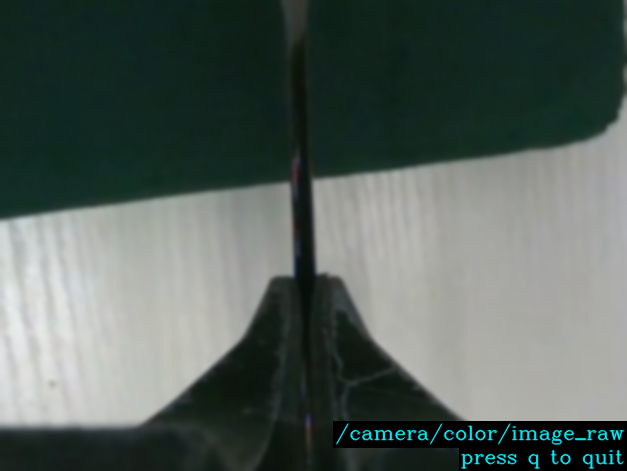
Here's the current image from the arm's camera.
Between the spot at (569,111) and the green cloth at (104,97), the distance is 11.1 cm.
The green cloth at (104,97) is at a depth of 17.6 cm.
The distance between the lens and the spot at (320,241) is 20.3 cm.
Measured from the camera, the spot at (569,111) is 18.1 cm away.
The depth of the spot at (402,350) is 21.5 cm.
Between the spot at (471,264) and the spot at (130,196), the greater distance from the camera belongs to the spot at (471,264).
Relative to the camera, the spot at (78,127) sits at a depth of 17.7 cm.
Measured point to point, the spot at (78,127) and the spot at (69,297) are 4.8 cm apart.
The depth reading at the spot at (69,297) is 20.0 cm.
